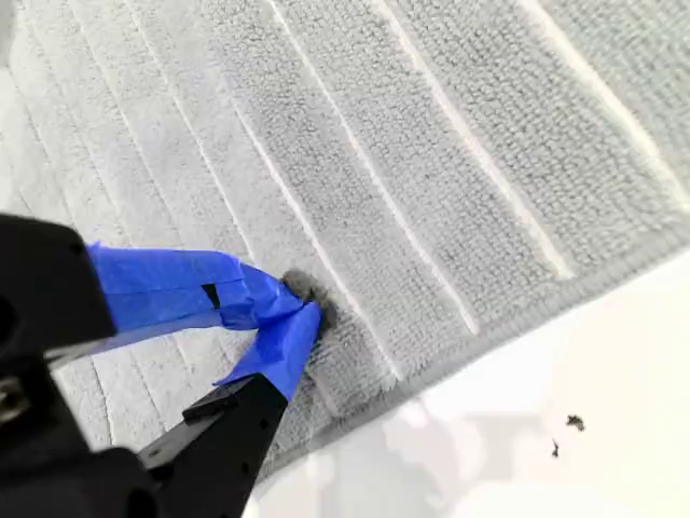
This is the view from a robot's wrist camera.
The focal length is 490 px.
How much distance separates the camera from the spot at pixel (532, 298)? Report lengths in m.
0.121

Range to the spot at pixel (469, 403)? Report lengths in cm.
13.2

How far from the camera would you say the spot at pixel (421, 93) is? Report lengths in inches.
5.2

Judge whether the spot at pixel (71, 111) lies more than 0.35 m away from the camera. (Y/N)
N

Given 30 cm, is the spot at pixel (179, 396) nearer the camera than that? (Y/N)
Y

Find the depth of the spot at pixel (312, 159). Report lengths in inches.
6.0

